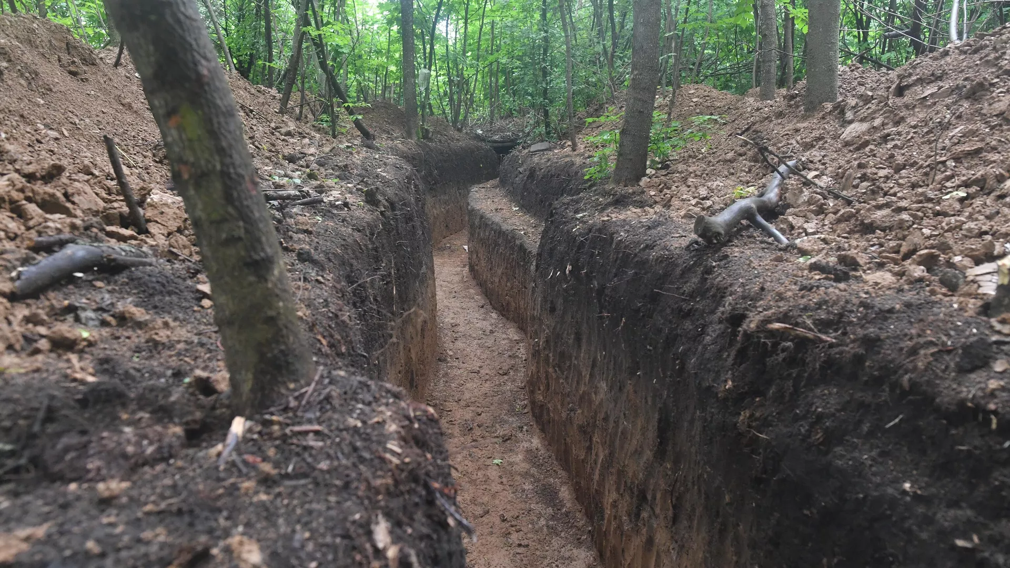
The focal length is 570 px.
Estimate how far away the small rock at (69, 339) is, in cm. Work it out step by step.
Edge pixels: (46, 336), (86, 342)
Actual size ≈ 17.2 cm
Apparent size = sqrt((86 - 46)^2 + (342 - 336)^2) = 40 px
Distance = focal length * actual size / apparent size = 570 * 17.2 / 40 = 245.1 cm
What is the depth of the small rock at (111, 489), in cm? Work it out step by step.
Edge pixels: (96, 492), (131, 484)
Actual size ≈ 11.3 cm
Apparent size = sqrt((131 - 96)^2 + (492 - 484)^2) = 36 px
Distance = focal length * actual size / apparent size = 570 * 11.3 / 36 = 178.9 cm
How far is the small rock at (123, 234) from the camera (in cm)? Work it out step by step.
Edge pixels: (104, 230), (138, 238)
Actual size ≈ 20.1 cm
Apparent size = sqrt((138 - 104)^2 + (238 - 230)^2) = 35 px
Distance = focal length * actual size / apparent size = 570 * 20.1 / 35 = 327.3 cm
